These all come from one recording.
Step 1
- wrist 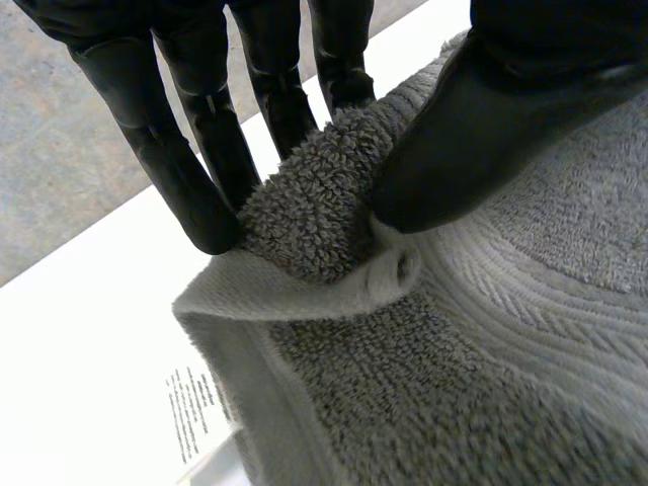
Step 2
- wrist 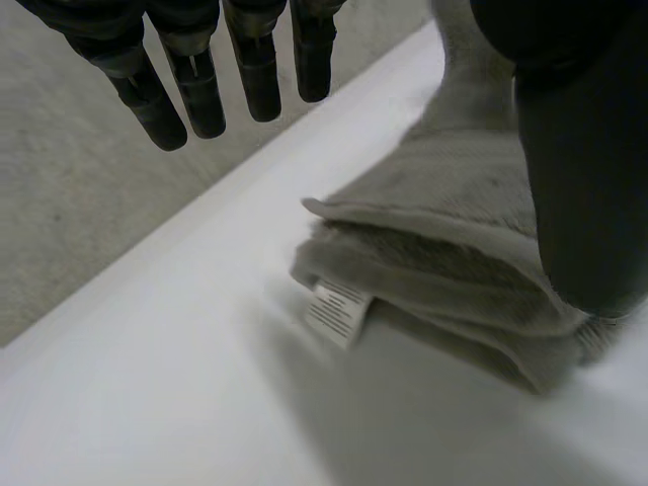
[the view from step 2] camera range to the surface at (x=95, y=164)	58.5cm
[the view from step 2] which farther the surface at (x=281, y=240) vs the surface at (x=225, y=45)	The surface at (x=225, y=45)
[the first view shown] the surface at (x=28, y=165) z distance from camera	46.3cm
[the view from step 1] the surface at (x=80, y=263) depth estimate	42.6cm
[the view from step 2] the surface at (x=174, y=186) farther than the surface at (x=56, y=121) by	9.6cm
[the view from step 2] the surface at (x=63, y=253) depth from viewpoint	58.9cm
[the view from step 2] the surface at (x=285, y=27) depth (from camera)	67.7cm
